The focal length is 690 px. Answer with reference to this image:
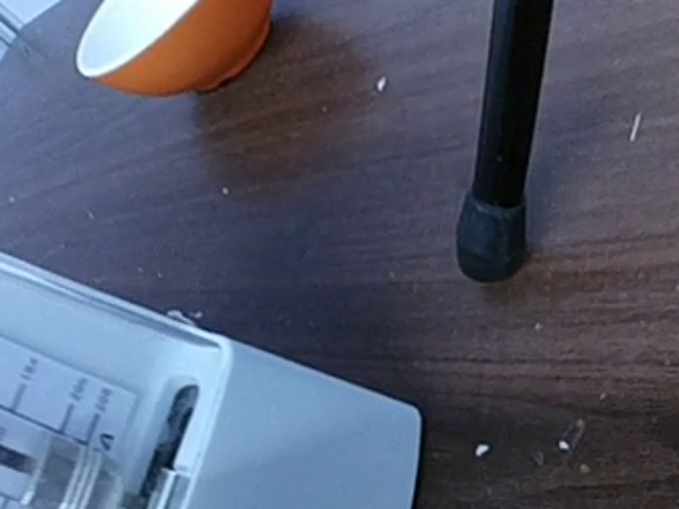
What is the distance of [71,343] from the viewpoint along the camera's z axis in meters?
0.133

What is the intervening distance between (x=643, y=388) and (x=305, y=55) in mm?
218

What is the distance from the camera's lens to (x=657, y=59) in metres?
0.190

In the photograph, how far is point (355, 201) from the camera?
0.237 meters

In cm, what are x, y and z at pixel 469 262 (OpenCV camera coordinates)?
(3.4, 0.2, 18.0)

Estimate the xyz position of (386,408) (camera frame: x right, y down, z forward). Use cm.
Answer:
(1.1, 3.9, 17.0)

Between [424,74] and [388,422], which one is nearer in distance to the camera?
[388,422]

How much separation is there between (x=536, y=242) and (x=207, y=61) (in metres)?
0.184

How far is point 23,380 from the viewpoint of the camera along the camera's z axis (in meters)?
0.127

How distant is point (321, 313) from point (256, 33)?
0.160 metres

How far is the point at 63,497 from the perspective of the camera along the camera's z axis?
0.412 feet

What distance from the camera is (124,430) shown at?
0.135 metres

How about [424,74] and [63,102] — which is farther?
[63,102]

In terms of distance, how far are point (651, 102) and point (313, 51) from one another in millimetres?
165

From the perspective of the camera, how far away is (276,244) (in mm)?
250

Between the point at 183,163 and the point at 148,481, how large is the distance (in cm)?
21.1

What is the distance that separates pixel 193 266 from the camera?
10.79 inches

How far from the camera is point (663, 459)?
5.39 inches

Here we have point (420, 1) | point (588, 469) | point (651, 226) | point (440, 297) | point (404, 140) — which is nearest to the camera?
point (588, 469)

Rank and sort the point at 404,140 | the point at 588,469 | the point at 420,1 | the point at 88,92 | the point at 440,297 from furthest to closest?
the point at 88,92
the point at 420,1
the point at 404,140
the point at 440,297
the point at 588,469

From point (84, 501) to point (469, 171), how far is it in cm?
14.7

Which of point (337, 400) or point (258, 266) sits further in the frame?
point (258, 266)

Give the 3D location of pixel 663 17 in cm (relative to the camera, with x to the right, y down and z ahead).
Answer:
(10.4, -7.7, 19.6)
